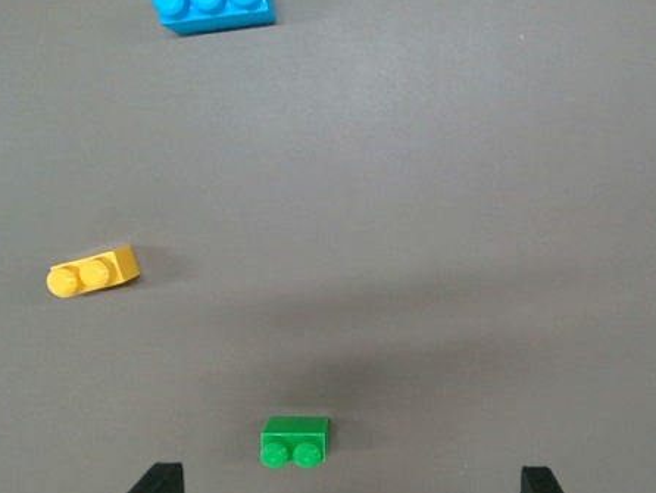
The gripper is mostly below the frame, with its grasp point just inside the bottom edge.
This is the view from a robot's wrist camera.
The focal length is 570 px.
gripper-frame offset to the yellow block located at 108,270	Left: 9.8 inches, up: 0.9 inches, forward: 14.0 inches
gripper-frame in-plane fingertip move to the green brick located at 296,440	Left: 3.3 inches, down: 5.7 inches
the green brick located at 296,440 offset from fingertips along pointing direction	14.9 inches
